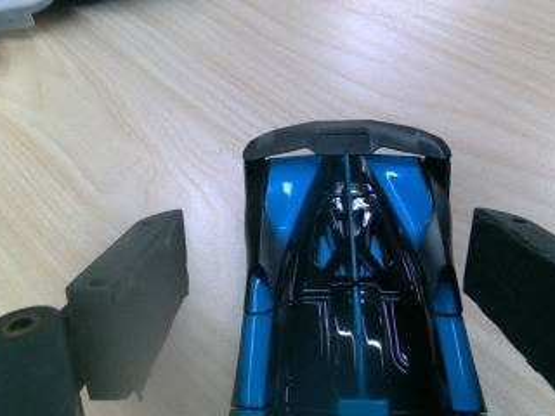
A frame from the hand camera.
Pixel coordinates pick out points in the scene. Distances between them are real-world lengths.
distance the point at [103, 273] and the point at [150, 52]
7.1 inches
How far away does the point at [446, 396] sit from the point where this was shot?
3.2 inches
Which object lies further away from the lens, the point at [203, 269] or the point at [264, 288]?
the point at [203, 269]
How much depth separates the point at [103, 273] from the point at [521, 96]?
4.2 inches
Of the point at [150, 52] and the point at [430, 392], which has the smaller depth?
the point at [430, 392]
